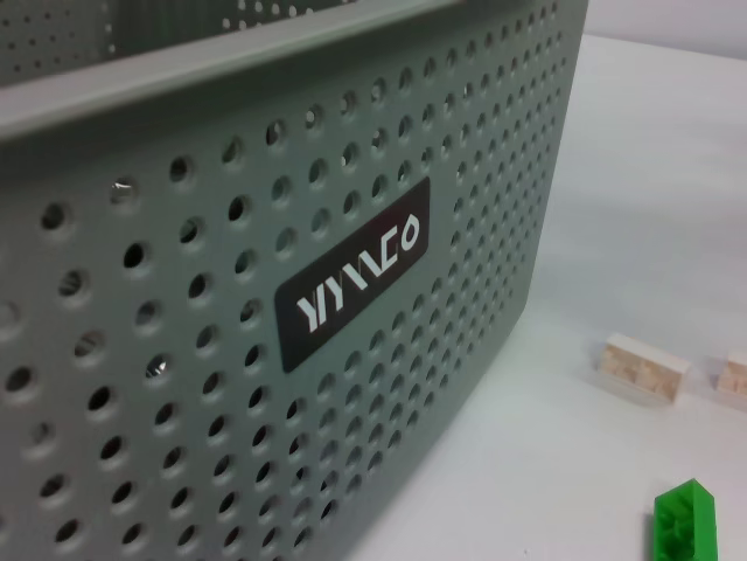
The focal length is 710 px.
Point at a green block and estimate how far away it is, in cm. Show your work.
Position in the image: (683, 526)
Opposite edges: (655, 520), (714, 520)
Span in the image = 714 - 655 = 59 px
Physical span ~ 1.7 cm
Distance from the camera = focal length * physical span / span in the image = 710 * 1.7 / 59 = 20.5 cm
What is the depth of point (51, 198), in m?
0.089
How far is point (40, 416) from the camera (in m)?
0.099
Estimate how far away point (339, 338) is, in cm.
15.6
